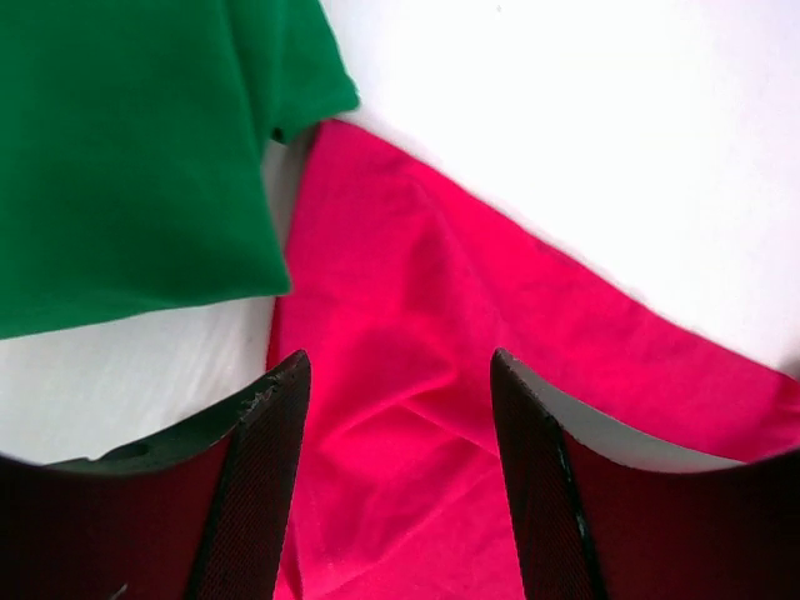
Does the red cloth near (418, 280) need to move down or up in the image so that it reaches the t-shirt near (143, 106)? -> up
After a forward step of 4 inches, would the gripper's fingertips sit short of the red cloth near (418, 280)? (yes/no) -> no
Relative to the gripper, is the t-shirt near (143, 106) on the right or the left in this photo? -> left
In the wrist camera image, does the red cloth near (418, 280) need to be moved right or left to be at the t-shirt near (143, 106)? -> left
